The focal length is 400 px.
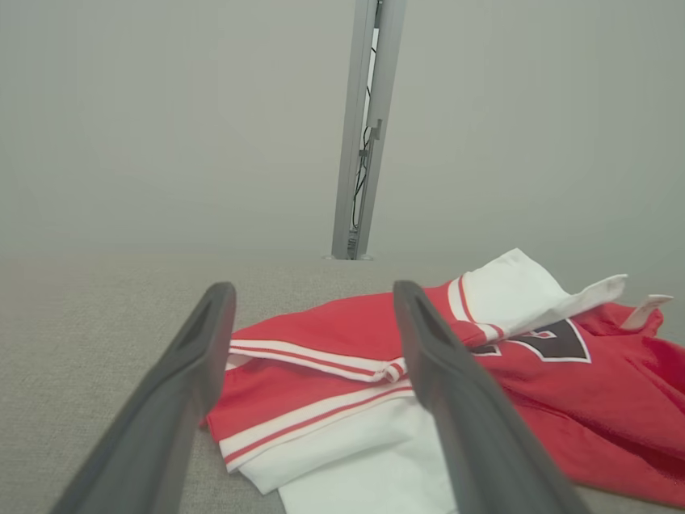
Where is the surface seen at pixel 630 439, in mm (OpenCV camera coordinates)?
(168, 106, 242)

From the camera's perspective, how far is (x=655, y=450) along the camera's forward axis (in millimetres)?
241

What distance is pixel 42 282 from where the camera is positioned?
0.378m

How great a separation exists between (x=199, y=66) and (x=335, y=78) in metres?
0.223

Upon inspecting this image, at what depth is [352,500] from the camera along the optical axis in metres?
0.211

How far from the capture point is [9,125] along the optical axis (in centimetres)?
62.2

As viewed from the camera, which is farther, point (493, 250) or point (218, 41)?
point (493, 250)

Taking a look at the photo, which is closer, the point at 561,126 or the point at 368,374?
the point at 368,374

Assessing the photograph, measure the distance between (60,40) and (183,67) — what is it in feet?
0.635

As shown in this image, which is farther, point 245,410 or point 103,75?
point 103,75

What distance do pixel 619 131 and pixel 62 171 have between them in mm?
1002

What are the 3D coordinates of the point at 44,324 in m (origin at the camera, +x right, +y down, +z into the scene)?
(-0.246, 0.056, 0.315)

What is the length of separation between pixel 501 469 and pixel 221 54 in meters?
0.692

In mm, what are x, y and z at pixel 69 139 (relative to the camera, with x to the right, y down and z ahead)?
(-469, -202, 646)

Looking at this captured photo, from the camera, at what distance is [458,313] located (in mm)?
319

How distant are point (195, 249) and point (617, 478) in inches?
27.66

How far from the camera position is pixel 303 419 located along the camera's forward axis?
0.236m

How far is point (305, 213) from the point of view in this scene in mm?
754

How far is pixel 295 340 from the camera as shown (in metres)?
0.276

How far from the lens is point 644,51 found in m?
0.665

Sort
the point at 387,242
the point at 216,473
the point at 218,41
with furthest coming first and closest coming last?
the point at 387,242
the point at 218,41
the point at 216,473

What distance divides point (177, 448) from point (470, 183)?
762 millimetres

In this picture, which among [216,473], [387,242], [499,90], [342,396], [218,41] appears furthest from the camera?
[387,242]
